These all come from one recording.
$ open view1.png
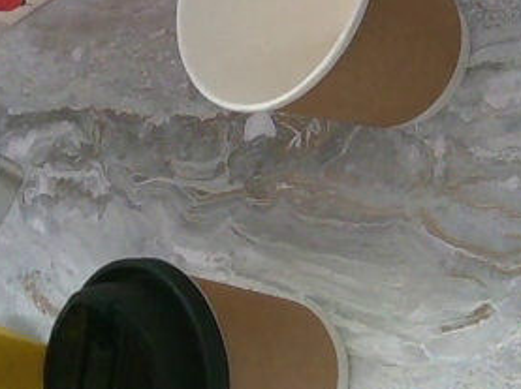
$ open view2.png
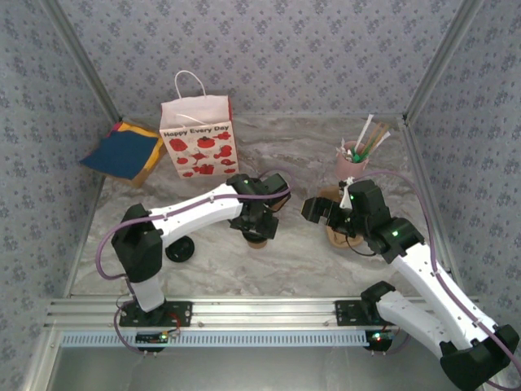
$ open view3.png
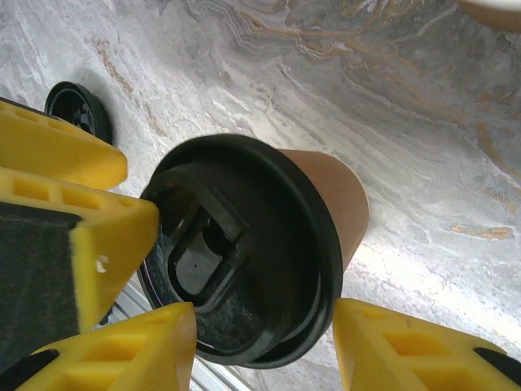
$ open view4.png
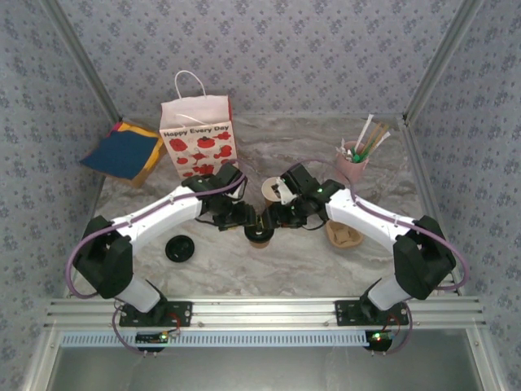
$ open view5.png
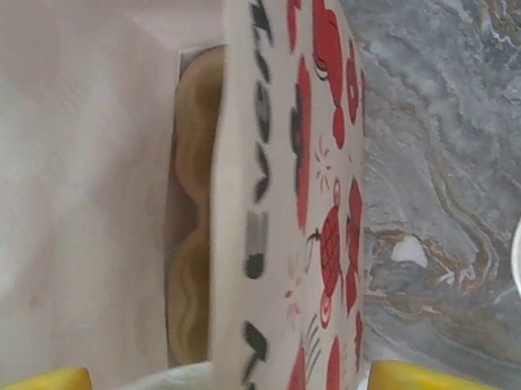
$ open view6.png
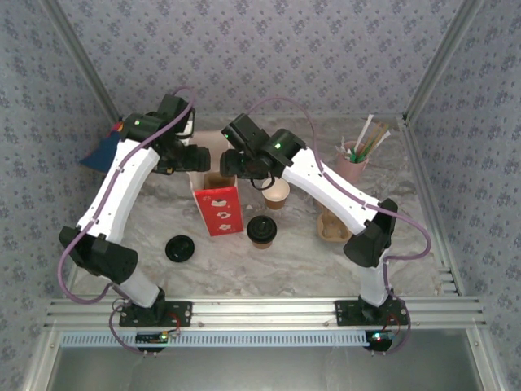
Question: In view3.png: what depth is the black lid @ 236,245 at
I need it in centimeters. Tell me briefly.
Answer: 8.8 centimetres, roughly.

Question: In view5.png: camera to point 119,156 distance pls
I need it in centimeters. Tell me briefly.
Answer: 26.4 centimetres or so.

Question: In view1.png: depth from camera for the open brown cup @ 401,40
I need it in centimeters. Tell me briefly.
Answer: 25.1 centimetres.

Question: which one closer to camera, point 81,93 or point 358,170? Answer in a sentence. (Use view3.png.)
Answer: That's point 358,170.

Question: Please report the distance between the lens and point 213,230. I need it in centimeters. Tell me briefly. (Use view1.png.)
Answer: 38.6 centimetres.

